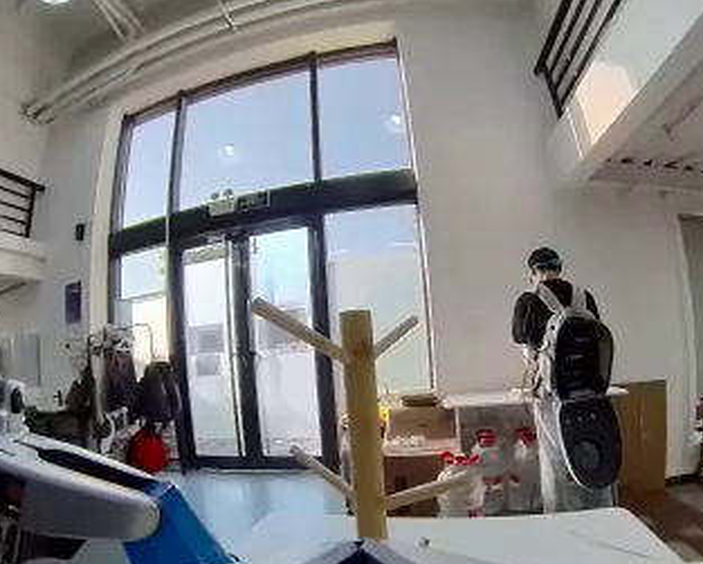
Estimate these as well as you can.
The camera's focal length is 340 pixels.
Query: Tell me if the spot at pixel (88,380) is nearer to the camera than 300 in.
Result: Yes.
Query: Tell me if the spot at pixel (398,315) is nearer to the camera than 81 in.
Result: No.
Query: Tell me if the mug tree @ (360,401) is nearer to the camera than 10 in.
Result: Yes.
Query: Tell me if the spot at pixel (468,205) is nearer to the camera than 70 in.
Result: No.
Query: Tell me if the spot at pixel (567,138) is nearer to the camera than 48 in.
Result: No.
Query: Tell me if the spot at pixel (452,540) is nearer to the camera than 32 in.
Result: Yes.
